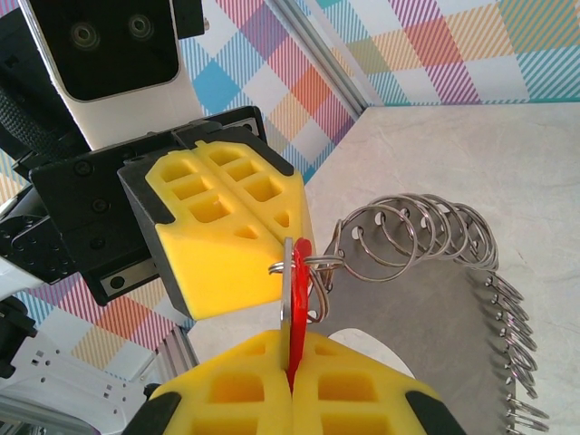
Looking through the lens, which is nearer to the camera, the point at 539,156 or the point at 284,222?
the point at 284,222

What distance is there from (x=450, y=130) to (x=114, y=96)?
64.2cm

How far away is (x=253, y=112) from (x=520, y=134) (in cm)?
52.7

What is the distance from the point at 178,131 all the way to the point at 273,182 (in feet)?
0.164

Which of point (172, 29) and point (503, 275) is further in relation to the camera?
point (503, 275)

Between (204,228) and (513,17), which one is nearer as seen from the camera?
(204,228)

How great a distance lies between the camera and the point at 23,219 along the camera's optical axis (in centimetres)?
23.4

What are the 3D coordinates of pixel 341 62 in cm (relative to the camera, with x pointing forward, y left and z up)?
(85.5, -13.4, 37.5)

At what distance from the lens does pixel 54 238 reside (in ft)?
0.750

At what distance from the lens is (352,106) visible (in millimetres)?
933

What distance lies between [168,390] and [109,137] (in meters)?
0.105

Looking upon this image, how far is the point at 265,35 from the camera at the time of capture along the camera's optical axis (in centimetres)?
79.3

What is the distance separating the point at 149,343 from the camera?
85.1cm

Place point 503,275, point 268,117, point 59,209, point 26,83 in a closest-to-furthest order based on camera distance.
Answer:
1. point 59,209
2. point 26,83
3. point 503,275
4. point 268,117

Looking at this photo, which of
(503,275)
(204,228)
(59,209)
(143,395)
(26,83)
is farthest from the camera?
(143,395)

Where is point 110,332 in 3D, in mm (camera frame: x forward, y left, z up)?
(796, 395, -255)

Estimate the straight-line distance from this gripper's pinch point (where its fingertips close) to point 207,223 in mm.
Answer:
41

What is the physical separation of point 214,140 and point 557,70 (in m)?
0.591

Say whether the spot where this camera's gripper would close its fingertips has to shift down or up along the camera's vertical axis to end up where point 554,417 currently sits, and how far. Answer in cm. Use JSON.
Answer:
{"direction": "down", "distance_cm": 14.7}

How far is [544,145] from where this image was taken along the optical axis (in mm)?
499

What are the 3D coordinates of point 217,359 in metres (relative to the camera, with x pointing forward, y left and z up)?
(0.076, 0.015, -0.030)

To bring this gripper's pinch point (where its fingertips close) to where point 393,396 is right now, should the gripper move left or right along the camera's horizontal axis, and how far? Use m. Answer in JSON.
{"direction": "right", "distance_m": 0.017}

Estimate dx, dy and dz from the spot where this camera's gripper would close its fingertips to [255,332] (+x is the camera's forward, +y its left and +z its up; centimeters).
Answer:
(56.9, 5.9, -17.6)

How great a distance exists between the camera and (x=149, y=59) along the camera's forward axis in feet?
0.429

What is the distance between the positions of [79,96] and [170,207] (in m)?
0.059

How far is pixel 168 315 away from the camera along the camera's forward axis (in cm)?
85.1

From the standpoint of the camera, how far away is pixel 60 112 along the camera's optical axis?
0.597 feet
